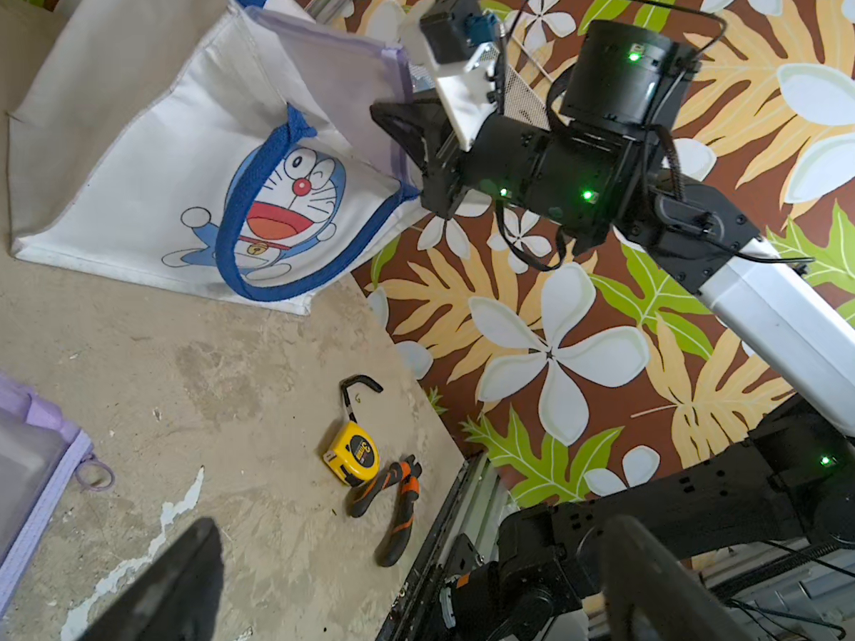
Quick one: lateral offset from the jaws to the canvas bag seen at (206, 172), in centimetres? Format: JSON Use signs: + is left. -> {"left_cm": 16.1}
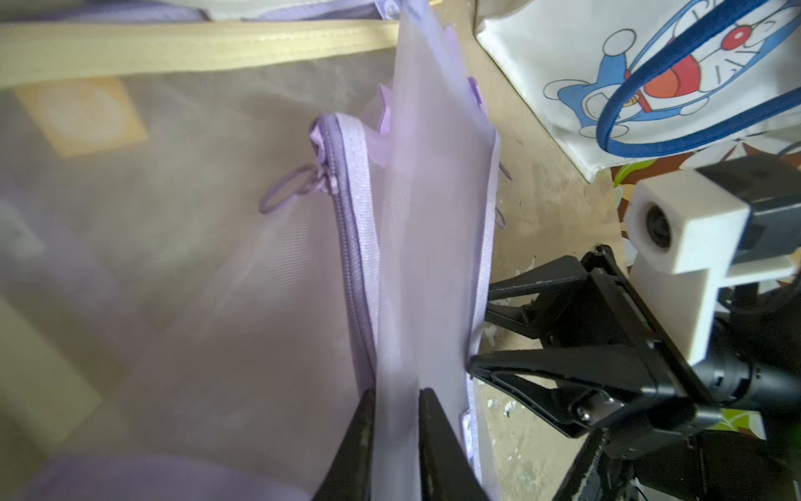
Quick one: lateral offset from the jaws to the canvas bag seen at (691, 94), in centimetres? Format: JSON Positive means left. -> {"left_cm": -29.3}
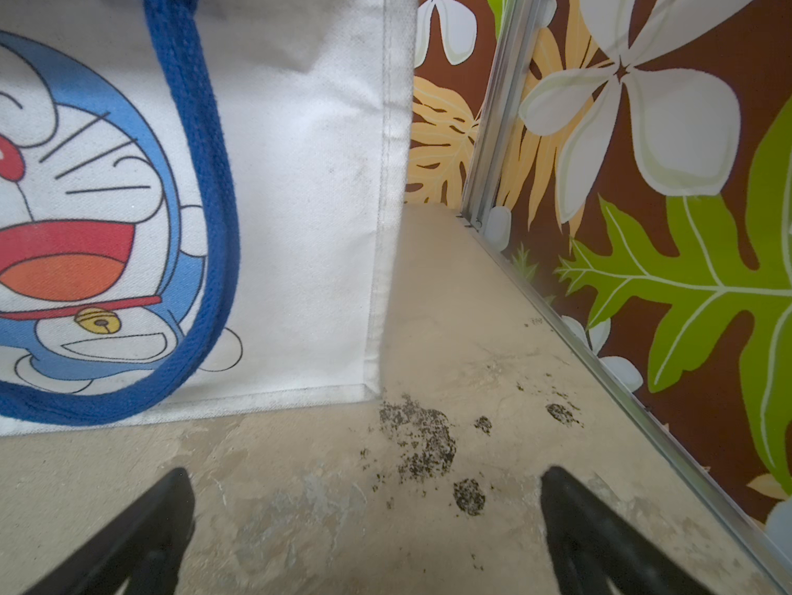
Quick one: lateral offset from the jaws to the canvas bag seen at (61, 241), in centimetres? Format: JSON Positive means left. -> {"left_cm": 13.1}
